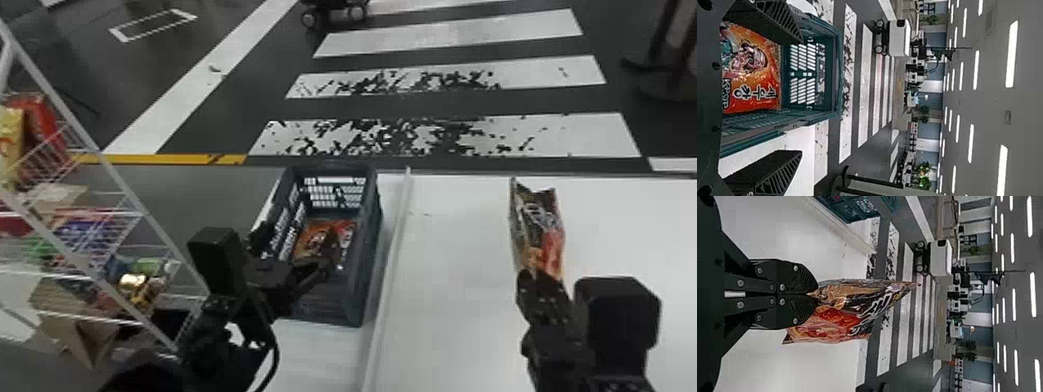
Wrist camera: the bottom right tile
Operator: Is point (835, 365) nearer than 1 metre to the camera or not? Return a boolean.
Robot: true
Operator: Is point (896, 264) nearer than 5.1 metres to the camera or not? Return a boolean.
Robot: true
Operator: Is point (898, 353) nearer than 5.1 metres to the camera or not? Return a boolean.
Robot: true
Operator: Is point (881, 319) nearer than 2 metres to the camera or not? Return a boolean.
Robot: false
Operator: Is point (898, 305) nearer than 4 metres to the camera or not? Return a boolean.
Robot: true
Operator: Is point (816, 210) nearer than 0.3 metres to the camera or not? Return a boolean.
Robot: false
